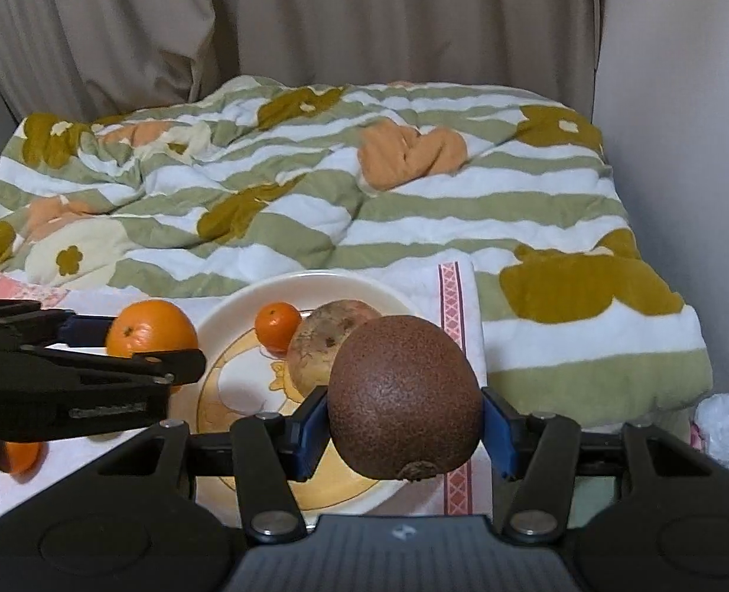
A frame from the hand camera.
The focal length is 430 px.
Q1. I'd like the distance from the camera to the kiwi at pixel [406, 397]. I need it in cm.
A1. around 11.8 cm

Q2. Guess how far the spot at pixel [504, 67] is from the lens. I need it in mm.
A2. around 1218 mm

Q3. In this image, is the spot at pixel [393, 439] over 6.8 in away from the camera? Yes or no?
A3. no

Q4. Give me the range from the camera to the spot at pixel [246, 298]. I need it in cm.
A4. around 34.6 cm

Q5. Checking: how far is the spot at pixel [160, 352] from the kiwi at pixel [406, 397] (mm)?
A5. around 145 mm

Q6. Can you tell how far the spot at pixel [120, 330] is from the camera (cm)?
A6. around 22.3 cm

